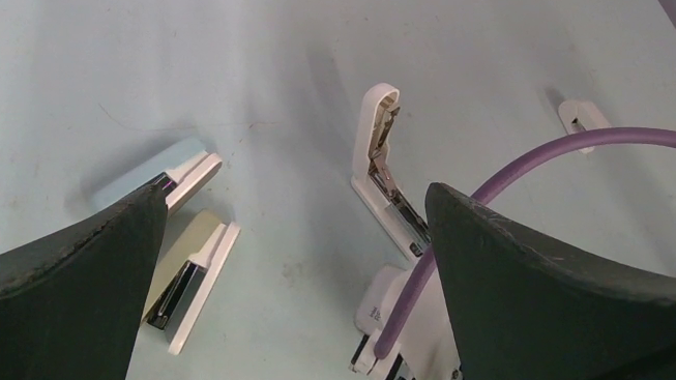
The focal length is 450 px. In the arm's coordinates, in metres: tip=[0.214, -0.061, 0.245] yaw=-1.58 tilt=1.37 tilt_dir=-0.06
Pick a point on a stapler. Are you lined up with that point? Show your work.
Stapler: at (181, 169)
Spot straight below the gripper: (220, 294)
Offset right in the image ≈ -0.043 m
Offset up in the image ≈ 0.094 m
Image right, in the arm's axes = (cos(yaw), sin(yaw)) = (cos(-1.58), sin(-1.58)) = (-0.009, -1.000)
Image up, in the arm's axes = (-sin(yaw), cos(yaw)) = (1.000, -0.009)
Move = offset right × image right + offset up × image up = -0.043 × (-0.009, -1.000) + 0.094 × (1.000, -0.009) = (0.094, 0.042) m
Goal = tip + move = (0.214, -0.061) + (0.094, 0.042) = (0.308, -0.019) m
Length of the move = √(0.094² + 0.042²) = 0.103 m
Lined up (within 0.02 m)? 0.103 ≥ 0.02, so no
